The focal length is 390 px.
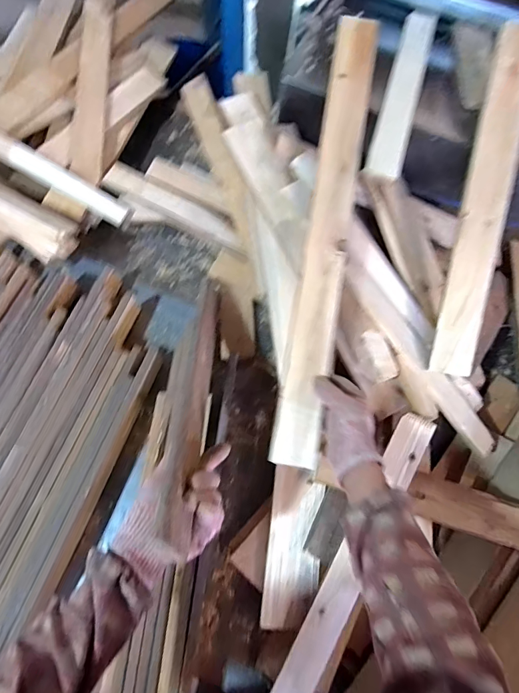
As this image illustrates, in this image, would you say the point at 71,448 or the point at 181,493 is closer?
the point at 181,493

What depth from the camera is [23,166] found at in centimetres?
72.1

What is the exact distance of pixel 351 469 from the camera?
45.7 centimetres

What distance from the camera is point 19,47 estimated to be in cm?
90.7

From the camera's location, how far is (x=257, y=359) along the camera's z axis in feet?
2.388

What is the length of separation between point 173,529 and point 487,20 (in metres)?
0.908

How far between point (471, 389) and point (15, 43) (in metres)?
1.234

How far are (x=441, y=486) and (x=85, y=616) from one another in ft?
1.588

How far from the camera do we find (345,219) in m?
0.581

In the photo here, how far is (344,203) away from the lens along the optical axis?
1.912 ft

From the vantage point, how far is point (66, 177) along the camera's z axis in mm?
751

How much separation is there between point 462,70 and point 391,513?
2.345ft

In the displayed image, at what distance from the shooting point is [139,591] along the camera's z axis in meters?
0.400

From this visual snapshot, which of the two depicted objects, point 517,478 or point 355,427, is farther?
point 517,478

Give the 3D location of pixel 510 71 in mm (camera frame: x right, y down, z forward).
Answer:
(366, -400, 573)

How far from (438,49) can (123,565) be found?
91.3 centimetres

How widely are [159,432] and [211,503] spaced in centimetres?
20.0

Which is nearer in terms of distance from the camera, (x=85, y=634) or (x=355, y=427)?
(x=85, y=634)

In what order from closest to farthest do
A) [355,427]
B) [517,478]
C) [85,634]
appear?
[85,634], [355,427], [517,478]

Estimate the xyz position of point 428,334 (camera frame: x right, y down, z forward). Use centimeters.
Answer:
(27.7, -2.0, 64.4)

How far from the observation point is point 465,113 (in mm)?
629

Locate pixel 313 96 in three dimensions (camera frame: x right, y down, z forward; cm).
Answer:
(8.9, -40.8, 64.2)

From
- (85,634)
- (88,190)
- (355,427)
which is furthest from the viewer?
(88,190)
